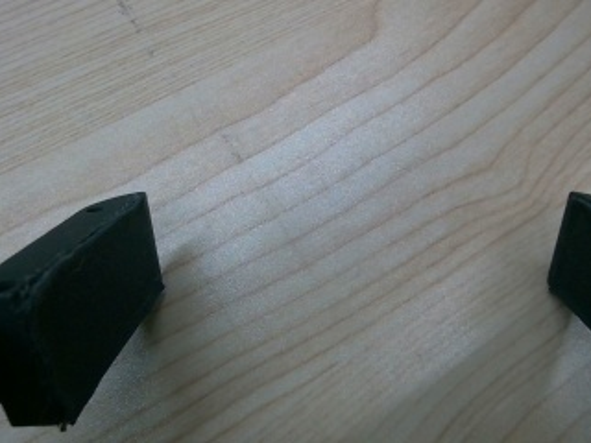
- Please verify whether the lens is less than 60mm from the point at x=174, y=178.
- No.
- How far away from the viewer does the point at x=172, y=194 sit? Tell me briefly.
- 110mm, roughly.
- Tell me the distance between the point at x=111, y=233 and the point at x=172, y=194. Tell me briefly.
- About 39mm, straight-line.
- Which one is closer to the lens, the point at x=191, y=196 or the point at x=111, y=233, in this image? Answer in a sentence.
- The point at x=111, y=233 is closer.
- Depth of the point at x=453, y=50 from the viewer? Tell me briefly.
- About 123mm.
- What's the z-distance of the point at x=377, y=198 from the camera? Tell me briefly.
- 106mm.
